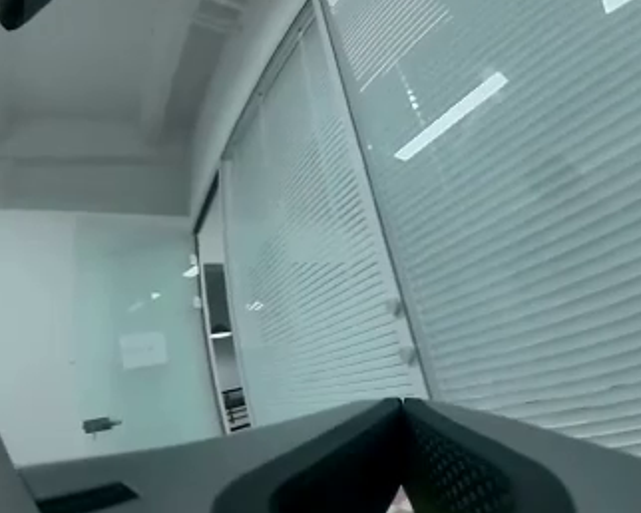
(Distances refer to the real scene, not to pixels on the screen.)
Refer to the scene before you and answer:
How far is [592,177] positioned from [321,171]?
67.6 centimetres

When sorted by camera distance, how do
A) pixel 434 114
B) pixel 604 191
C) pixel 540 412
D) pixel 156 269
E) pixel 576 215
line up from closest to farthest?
pixel 604 191
pixel 576 215
pixel 540 412
pixel 434 114
pixel 156 269

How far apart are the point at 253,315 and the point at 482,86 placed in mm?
1141

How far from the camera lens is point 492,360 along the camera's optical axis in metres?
0.41

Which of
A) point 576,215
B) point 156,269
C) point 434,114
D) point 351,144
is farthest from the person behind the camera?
point 156,269

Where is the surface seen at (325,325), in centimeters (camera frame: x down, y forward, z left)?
(18.6, 81.9, -1.0)

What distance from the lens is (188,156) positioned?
2591 mm

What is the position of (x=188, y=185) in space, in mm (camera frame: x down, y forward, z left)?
(-570, 2499, 1107)

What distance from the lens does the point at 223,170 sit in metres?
1.70

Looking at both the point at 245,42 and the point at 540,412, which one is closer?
the point at 540,412

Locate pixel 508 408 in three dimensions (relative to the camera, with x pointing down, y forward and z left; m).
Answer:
(0.251, 0.385, -0.286)

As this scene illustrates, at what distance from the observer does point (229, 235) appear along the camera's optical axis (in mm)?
1564

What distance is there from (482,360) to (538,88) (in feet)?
1.48

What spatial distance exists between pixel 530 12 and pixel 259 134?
3.743ft

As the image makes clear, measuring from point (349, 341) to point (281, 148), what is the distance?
0.73 meters

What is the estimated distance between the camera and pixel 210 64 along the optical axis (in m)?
1.99

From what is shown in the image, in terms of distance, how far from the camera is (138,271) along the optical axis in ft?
6.67

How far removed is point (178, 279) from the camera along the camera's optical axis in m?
2.16

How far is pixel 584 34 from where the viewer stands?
26.0cm

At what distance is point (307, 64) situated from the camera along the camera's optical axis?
96.4cm

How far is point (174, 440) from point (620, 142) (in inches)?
91.90

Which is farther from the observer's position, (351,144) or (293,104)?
(293,104)
